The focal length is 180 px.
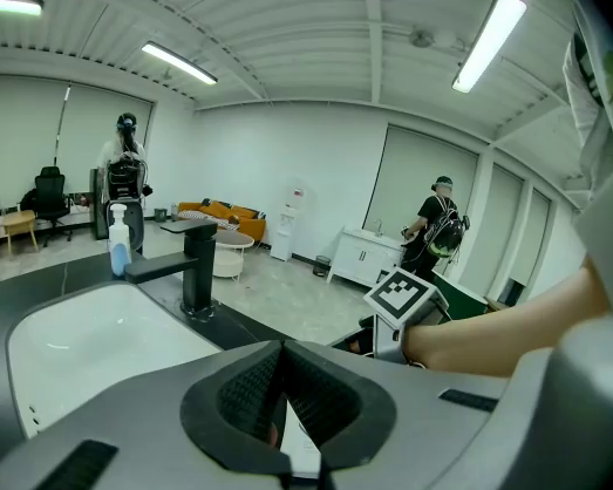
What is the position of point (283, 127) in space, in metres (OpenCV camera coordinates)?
(-0.379, -2.200, 2.975)

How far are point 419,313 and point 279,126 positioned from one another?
144.98 inches

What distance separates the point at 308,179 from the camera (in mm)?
3036

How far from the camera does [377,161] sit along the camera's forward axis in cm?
273.9

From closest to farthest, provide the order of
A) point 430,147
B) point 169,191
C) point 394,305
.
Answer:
point 394,305 < point 430,147 < point 169,191

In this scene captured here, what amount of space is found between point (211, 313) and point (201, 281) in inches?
2.98

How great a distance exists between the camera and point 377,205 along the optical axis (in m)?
2.933

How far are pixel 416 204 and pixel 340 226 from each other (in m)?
1.349

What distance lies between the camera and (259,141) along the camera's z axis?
3.118 metres

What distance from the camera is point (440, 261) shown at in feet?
9.272

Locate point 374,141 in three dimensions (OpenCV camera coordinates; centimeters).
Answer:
(114.9, -170.5, 269.1)

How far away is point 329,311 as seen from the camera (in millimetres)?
1932

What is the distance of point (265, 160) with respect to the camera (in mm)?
3152

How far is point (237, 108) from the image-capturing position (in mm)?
3104

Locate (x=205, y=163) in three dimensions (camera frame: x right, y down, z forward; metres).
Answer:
(-2.229, -1.903, 3.463)

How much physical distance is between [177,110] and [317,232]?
4.136m

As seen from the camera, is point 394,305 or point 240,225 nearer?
point 394,305

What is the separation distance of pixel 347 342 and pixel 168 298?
0.365m

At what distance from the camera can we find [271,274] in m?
2.389

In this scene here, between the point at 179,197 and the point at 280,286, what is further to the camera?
the point at 179,197

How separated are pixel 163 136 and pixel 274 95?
98.99 inches

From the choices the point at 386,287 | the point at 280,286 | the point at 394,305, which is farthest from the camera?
the point at 280,286

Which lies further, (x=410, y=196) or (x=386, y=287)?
(x=410, y=196)
